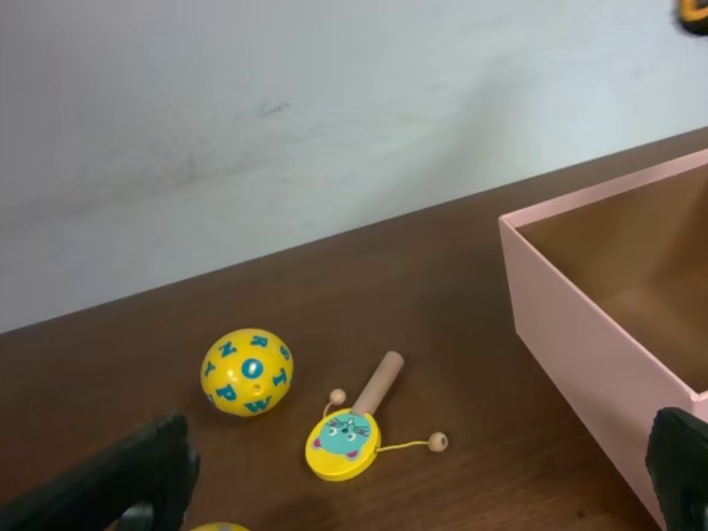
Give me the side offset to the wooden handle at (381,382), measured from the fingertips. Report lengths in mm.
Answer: left by 32 mm
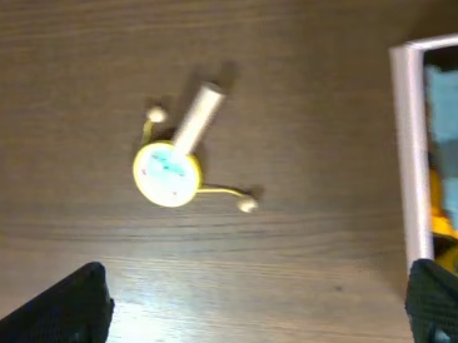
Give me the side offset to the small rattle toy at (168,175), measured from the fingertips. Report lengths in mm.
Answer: left by 68 mm
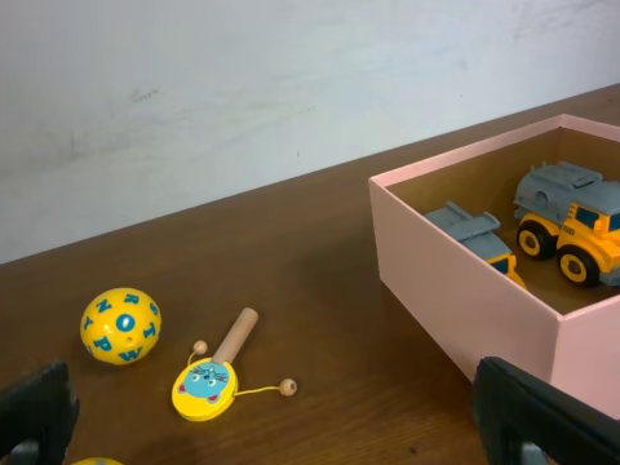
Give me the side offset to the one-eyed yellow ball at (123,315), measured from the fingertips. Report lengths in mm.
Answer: left by 122 mm
